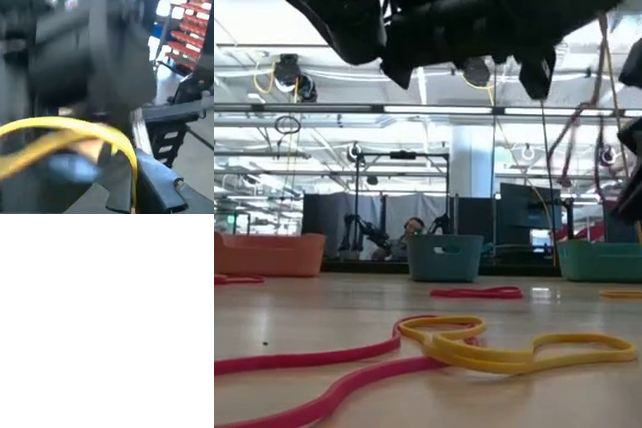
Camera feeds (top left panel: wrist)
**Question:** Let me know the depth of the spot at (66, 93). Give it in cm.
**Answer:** 15.9 centimetres

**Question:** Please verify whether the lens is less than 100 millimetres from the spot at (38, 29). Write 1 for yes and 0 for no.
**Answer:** 0

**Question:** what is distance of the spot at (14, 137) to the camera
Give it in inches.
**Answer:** 6.4 inches

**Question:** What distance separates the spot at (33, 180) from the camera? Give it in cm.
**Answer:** 14.3 centimetres

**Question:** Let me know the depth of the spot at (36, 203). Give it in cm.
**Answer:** 13.8 centimetres

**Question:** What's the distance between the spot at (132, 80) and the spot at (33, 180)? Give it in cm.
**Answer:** 8.3 centimetres

